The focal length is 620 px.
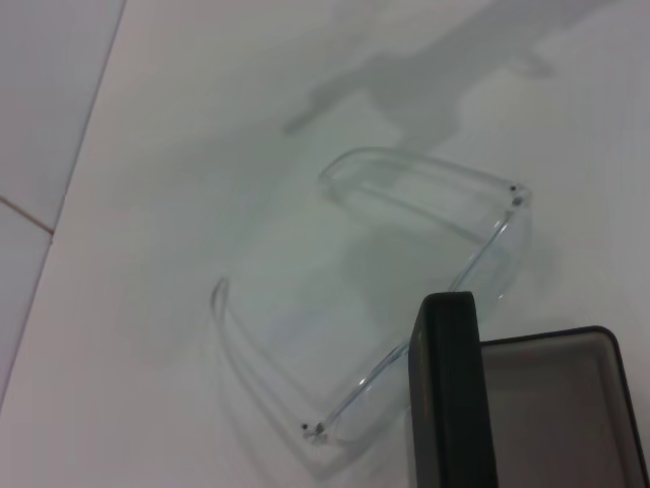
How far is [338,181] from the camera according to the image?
1.458 feet

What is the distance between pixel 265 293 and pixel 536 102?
0.723ft

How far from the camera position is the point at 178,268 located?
47.3 centimetres

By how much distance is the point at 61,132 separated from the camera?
51.9cm

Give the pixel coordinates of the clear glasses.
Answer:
[427,185]

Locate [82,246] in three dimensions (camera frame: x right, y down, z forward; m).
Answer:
(-0.195, 0.000, 0.517)

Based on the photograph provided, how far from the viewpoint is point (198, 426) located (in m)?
0.407

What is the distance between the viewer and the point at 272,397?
392 mm

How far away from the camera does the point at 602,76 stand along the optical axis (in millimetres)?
394

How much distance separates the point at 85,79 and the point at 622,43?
422 mm

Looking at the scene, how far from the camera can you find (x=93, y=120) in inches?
22.19

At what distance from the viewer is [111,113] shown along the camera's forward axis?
57.2 centimetres

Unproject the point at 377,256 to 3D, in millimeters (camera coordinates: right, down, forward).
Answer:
(39, 7, 406)

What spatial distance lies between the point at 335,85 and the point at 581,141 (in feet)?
0.633

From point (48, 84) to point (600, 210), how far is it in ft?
1.390

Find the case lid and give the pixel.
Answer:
[452, 402]
